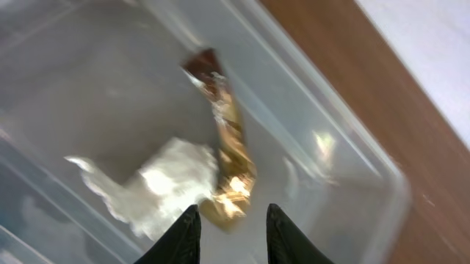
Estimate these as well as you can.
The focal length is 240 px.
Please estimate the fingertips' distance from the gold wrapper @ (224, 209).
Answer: Roughly 11.5 cm.
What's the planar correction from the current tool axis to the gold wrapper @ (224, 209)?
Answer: Left by 0.9 cm, down by 7.8 cm.
